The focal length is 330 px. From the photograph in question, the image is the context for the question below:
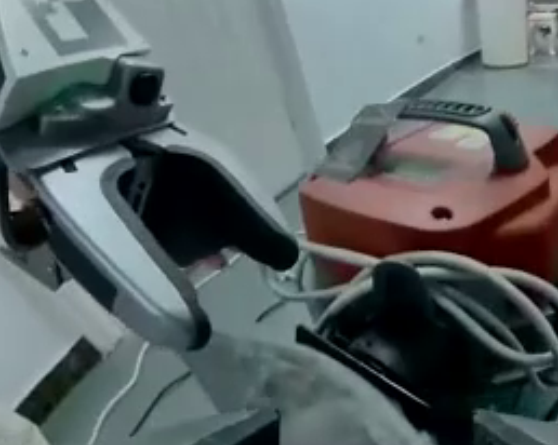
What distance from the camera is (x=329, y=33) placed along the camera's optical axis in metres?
1.379

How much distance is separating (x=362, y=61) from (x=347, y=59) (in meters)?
0.126

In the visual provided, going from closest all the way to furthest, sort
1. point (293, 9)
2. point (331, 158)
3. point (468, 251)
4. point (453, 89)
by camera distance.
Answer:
point (468, 251)
point (331, 158)
point (293, 9)
point (453, 89)

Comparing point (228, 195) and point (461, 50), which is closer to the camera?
point (228, 195)

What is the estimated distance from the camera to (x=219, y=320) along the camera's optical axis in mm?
843

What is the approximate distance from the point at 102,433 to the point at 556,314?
2.840ft

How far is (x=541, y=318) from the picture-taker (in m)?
0.130

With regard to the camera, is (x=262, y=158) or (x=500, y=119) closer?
(x=500, y=119)

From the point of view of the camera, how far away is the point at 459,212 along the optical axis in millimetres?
170

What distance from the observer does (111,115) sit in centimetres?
16.1

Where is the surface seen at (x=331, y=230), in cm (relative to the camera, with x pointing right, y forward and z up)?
(3.7, 22.8, -0.5)

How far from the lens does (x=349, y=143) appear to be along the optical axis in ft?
0.846

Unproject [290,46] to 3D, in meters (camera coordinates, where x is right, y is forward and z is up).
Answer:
(0.022, 1.187, 0.666)

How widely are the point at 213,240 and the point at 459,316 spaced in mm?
147

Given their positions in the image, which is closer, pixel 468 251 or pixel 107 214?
pixel 107 214

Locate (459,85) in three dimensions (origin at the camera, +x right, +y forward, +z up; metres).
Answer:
(1.233, 2.023, 1.024)

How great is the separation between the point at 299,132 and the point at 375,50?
75.0cm

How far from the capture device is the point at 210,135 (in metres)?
1.113

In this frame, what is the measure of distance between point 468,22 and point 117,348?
3403 millimetres

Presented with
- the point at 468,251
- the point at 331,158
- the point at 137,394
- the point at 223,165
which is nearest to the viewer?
the point at 468,251

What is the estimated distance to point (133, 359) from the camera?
2.598 ft

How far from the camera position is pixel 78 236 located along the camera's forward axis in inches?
4.72
